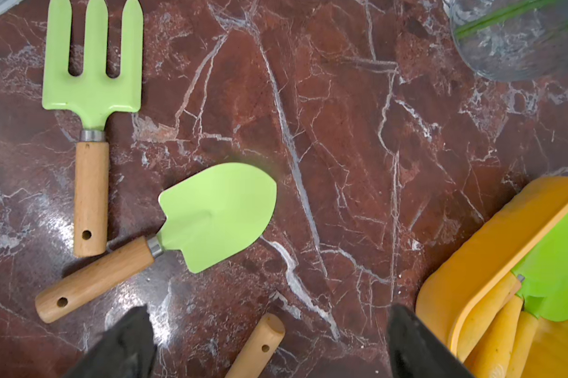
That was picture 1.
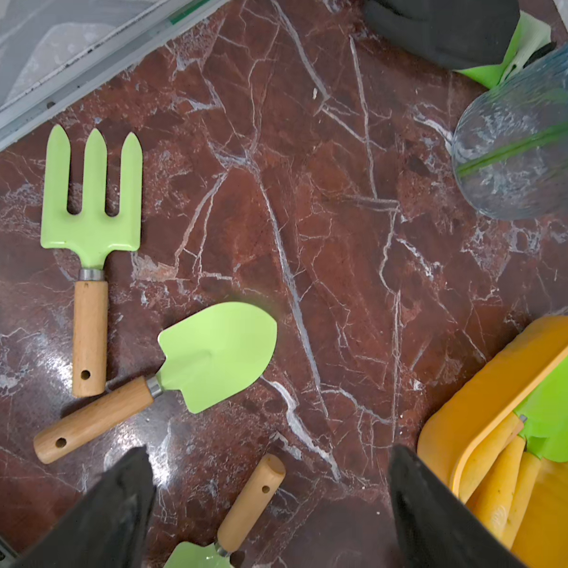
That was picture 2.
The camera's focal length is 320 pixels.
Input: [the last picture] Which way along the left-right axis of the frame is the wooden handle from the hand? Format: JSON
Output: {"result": "left"}
